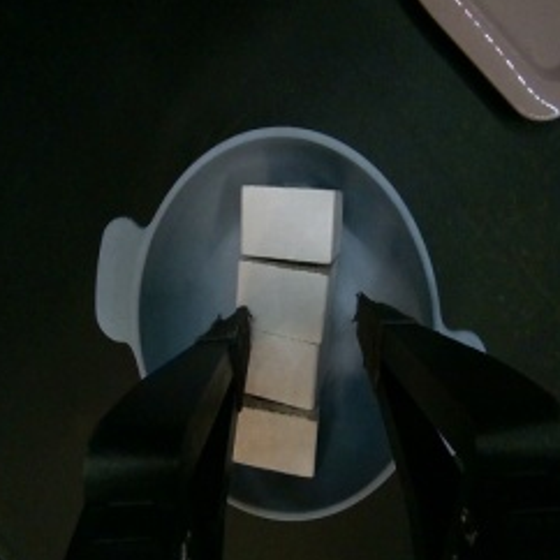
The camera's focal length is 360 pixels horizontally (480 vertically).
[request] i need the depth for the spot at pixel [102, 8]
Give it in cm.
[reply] approximately 19.7 cm
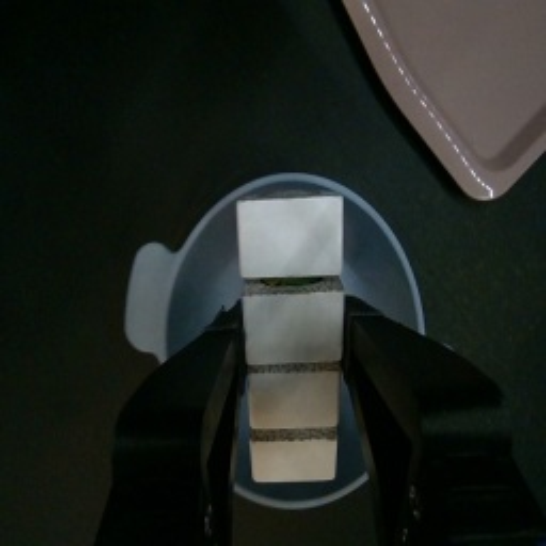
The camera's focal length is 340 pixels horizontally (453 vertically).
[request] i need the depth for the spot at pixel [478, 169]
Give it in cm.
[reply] approximately 19.4 cm
